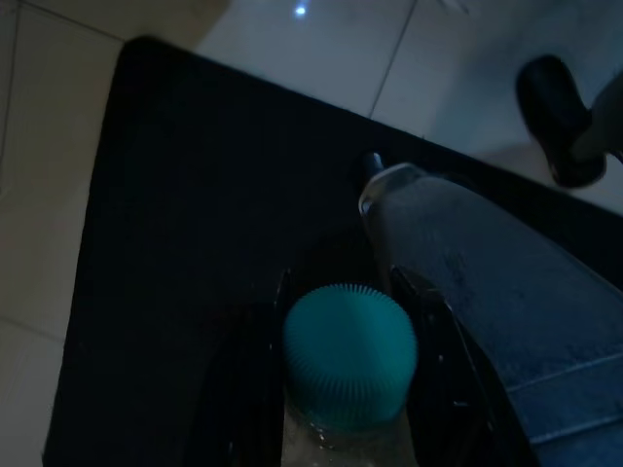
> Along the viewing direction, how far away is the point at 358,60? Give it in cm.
57.6 cm.
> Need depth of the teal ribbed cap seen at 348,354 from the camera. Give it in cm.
7.4 cm.
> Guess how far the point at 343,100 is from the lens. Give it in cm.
59.0 cm.
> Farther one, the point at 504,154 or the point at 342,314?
The point at 504,154.
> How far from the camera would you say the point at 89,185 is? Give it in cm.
65.4 cm.
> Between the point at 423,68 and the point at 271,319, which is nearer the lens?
The point at 271,319.
